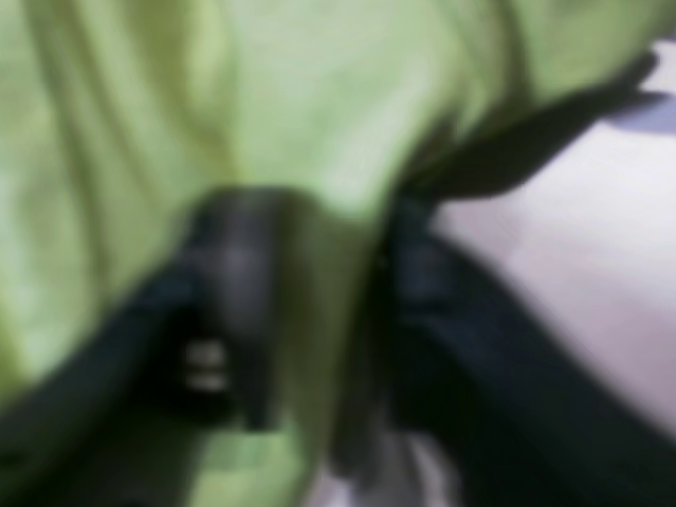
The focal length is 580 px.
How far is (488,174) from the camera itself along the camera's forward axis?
12.3cm

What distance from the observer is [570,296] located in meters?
0.12

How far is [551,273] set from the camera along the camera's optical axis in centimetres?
12.4

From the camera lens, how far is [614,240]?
123 mm

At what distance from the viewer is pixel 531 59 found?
112mm

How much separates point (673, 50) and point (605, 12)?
0.02 m

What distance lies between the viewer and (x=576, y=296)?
0.402 feet

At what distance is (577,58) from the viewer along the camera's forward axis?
0.11 metres

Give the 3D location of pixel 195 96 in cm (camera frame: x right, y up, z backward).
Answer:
(-3.1, 3.4, -12.5)

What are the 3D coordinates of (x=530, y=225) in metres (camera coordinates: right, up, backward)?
(0.041, 0.006, -0.125)

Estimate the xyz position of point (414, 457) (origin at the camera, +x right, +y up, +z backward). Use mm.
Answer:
(16, -42, -119)

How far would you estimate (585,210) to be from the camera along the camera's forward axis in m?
0.12

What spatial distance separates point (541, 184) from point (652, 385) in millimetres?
46

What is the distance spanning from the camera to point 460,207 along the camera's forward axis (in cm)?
12.3
